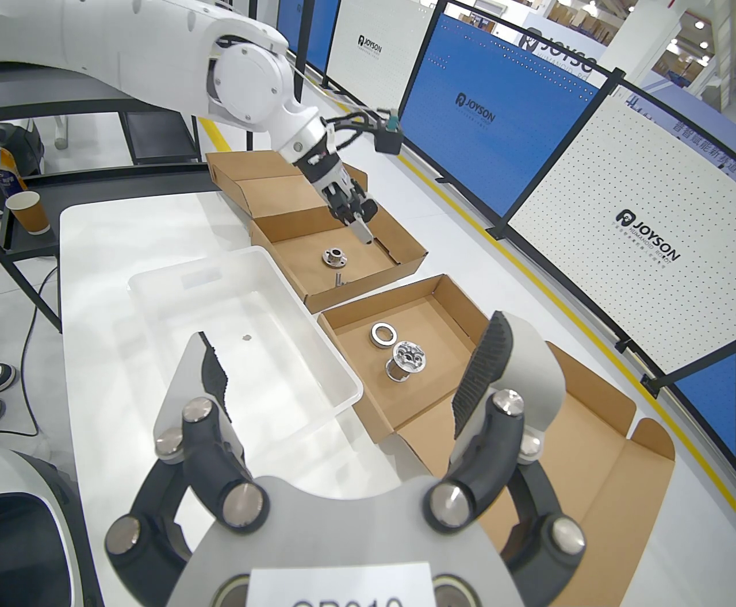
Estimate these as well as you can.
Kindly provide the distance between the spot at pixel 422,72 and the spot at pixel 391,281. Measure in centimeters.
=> 217.5cm
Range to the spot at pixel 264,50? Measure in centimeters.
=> 28.5cm
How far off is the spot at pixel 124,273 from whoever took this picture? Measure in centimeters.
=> 44.4cm
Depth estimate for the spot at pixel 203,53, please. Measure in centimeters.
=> 27.0cm
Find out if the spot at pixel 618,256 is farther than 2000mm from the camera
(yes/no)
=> no
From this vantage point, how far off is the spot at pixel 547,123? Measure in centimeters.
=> 148.7cm
